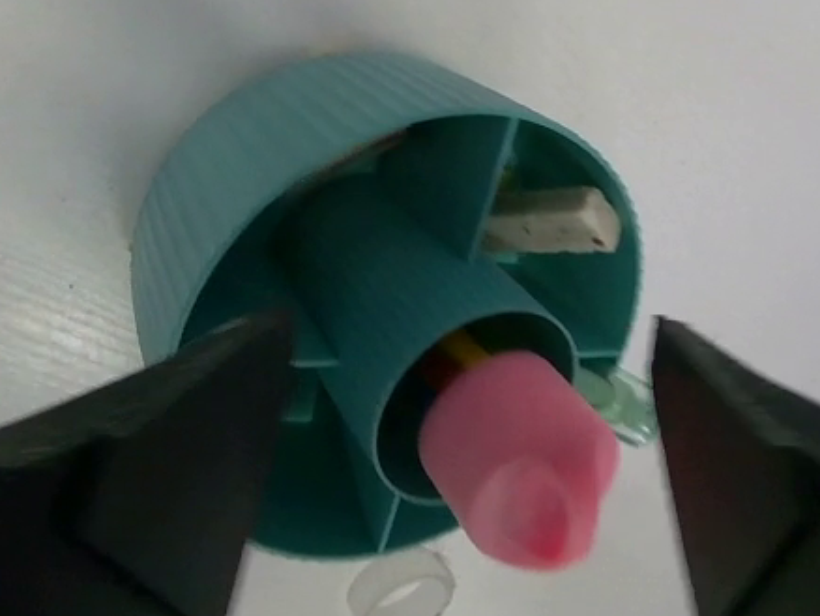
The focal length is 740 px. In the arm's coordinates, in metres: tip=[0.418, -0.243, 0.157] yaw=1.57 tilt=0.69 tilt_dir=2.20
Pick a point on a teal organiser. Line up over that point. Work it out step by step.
Teal organiser: pixel (218, 220)
Where the gripper would land: (258, 132)
Offset right in the image ~ -0.032 m
Offset up in the image ~ 0.009 m, ignoring height (the point only appears below the landing spot because of the viewpoint)
Image right, in the arm's axes = (cos(yaw), sin(yaw)) = (cos(1.57), sin(1.57)) = (0.001, 1.000)
Image up, in the arm's axes = (-sin(yaw), cos(yaw)) = (-1.000, 0.001)
Move = offset right * image right + offset up * image up = -0.032 * (0.001, 1.000) + 0.009 * (-1.000, 0.001) = (-0.009, -0.032) m
Target = tip + move = (0.418, -0.243) + (-0.009, -0.032) = (0.409, -0.275) m
Length of the move = sqrt((-0.009)**2 + (-0.032)**2) = 0.033 m
Lined up to begin with (within 0.02 m)? 0.033 >= 0.02, so no
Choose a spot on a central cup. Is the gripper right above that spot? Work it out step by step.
Central cup: pixel (388, 308)
Where the gripper would land: (258, 132)
Offset right in the image ~ 0.001 m
Offset up in the image ~ -0.018 m
Image right, in the arm's axes = (cos(yaw), sin(yaw)) = (cos(1.57), sin(1.57)) = (0.001, 1.000)
Image up, in the arm's axes = (-sin(yaw), cos(yaw)) = (-1.000, 0.001)
Move = offset right * image right + offset up * image up = 0.001 * (0.001, 1.000) + (-0.018) * (-1.000, 0.001) = (0.018, 0.001) m
Target = tip + move = (0.418, -0.243) + (0.018, 0.001) = (0.436, -0.242) m
Length of the move = sqrt(0.018**2 + 0.001**2) = 0.018 m
Lined up (within 0.02 m)? 0.018 < 0.02, so yes
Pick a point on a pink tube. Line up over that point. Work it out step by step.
Pink tube: pixel (517, 461)
Where the gripper would land: (258, 132)
Offset right in the image ~ 0.006 m
Offset up in the image ~ -0.030 m
Image right, in the arm's axes = (cos(yaw), sin(yaw)) = (cos(1.57), sin(1.57)) = (0.001, 1.000)
Image up, in the arm's axes = (-sin(yaw), cos(yaw)) = (-1.000, 0.001)
Move = offset right * image right + offset up * image up = 0.006 * (0.001, 1.000) + (-0.030) * (-1.000, 0.001) = (0.030, 0.006) m
Target = tip + move = (0.418, -0.243) + (0.030, 0.006) = (0.448, -0.237) m
Length of the move = sqrt(0.030**2 + 0.006**2) = 0.031 m
Lined up to begin with (within 0.02 m)? 0.031 >= 0.02, so no
